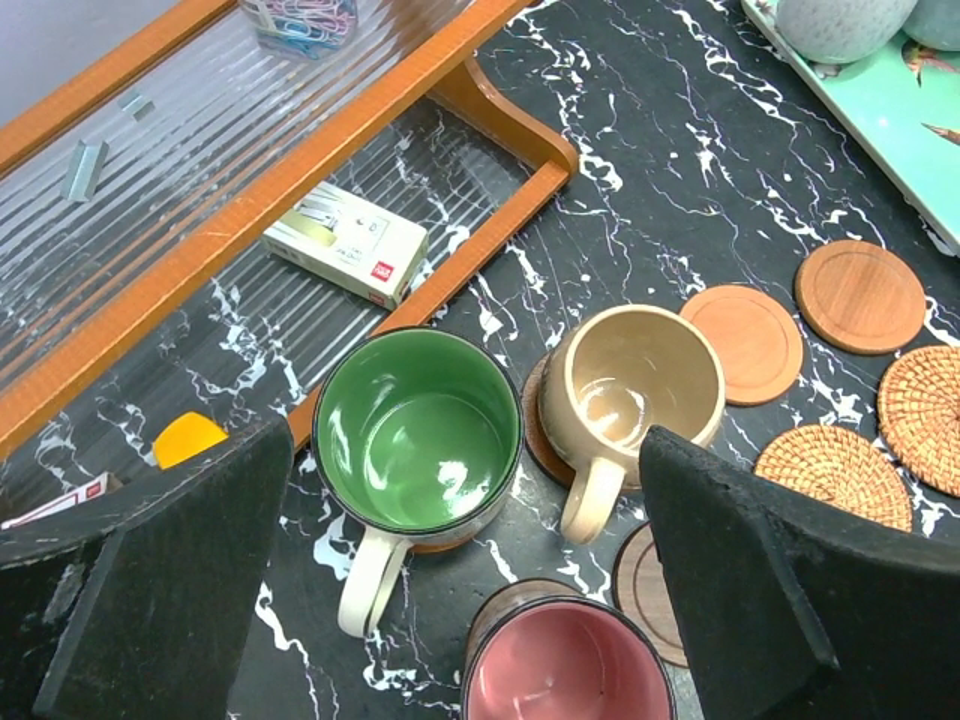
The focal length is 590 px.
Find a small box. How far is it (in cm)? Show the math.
Location: (335, 233)
Edges: (328, 279), (365, 202)
Size in pixels = √((365 − 328)² + (279 − 202)²) = 85 px
Physical size ≈ 6.0 cm
Depth = focal length × physical size / size in pixels = 590 × 6.0 / 85 = 41.6 cm
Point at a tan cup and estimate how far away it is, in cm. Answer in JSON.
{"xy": [635, 368], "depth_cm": 37.8}
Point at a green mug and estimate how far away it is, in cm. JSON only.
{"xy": [417, 419], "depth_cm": 38.0}
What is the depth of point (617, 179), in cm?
46.8
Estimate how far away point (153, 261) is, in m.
0.27
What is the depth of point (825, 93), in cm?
47.1
